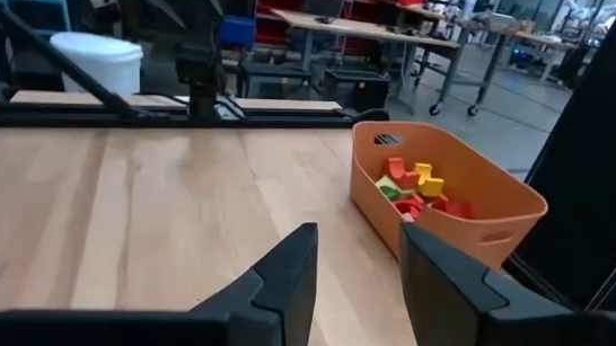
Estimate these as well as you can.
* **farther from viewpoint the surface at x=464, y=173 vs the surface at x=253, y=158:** The surface at x=253, y=158
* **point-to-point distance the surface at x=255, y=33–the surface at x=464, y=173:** 143.1 inches
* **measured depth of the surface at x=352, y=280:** 18.1 inches
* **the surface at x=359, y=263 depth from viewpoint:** 19.2 inches
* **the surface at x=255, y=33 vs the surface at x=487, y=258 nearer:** The surface at x=487, y=258
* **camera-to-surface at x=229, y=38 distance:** 142.8 inches
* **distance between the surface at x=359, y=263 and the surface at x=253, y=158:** 12.2 inches
